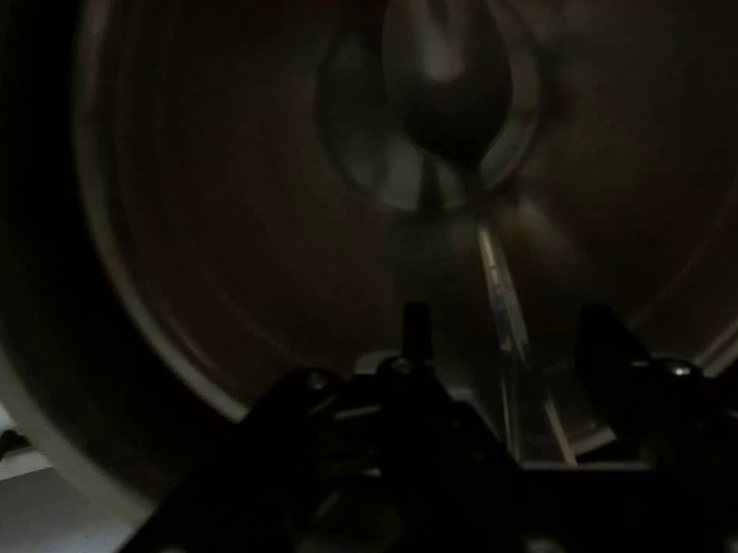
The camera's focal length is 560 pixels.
I'm checking: the silver spoon located at (x=445, y=92) further than 140 mm from the camera? Yes or no? Answer: yes
Depth reading at the point at (x=383, y=87) (mm)? Answer in a sentence. Answer: The z-distance from the camera to the point at (x=383, y=87) is 177 mm.
How far into the scene is the point at (x=122, y=247), counting from the camera (mm)? Tell me briefly. Answer: The depth of the point at (x=122, y=247) is 137 mm.
If I'm looking through this camera, how far away is the point at (x=135, y=91) (mm)? Answer in a sentence. Answer: The distance from the camera to the point at (x=135, y=91) is 134 mm.
Compare the depth of the point at (x=564, y=243) and the point at (x=332, y=474). Which is farther? Answer in a sentence. Answer: From the camera's viewpoint, the farther of the point at (x=564, y=243) and the point at (x=332, y=474) is the point at (x=564, y=243).
checking depth order, the point at (x=576, y=72) or the point at (x=143, y=111) nearer the camera? Answer in a sentence. Answer: Between the point at (x=143, y=111) and the point at (x=576, y=72), the nearer to the camera turns out to be the point at (x=143, y=111).
how far away is the point at (x=576, y=72) from the silver spoon located at (x=445, y=92)
Answer in mm. Answer in a sentence. Answer: The silver spoon located at (x=445, y=92) and the point at (x=576, y=72) sit about 41 mm from each other.
